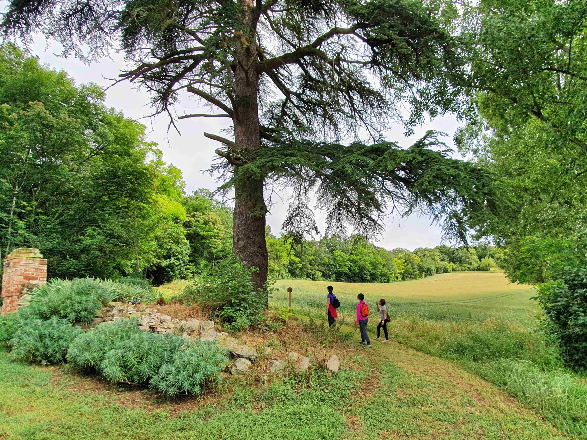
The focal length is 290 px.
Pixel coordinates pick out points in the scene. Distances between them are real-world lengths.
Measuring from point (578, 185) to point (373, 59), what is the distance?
8.21 meters

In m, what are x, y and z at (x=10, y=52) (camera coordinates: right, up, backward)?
(-13.08, 7.72, -13.29)

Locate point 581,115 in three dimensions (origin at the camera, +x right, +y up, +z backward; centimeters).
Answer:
(766, 279, -763)

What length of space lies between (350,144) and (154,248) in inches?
555

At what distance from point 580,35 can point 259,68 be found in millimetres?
10863

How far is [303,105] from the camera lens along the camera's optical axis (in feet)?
35.2

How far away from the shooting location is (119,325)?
535cm

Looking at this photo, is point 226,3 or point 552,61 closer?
point 226,3

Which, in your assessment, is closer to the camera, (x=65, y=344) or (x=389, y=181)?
(x=65, y=344)

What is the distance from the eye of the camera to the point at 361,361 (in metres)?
5.90

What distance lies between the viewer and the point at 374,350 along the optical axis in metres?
7.10

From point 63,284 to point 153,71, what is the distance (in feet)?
20.1

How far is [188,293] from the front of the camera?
7447 mm

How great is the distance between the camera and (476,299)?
24.9m

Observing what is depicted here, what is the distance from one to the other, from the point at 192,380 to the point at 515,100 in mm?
10973

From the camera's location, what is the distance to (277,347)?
18.3 ft

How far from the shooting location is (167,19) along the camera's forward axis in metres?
7.05

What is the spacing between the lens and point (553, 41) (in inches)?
310

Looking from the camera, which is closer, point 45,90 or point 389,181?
point 389,181

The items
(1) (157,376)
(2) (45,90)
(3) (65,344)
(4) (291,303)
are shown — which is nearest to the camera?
(1) (157,376)

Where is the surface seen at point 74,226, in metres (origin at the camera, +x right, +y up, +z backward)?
(-8.37, -0.25, -10.99)

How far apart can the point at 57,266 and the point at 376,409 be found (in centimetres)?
1117

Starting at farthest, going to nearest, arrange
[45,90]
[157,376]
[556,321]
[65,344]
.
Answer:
[45,90] → [556,321] → [65,344] → [157,376]
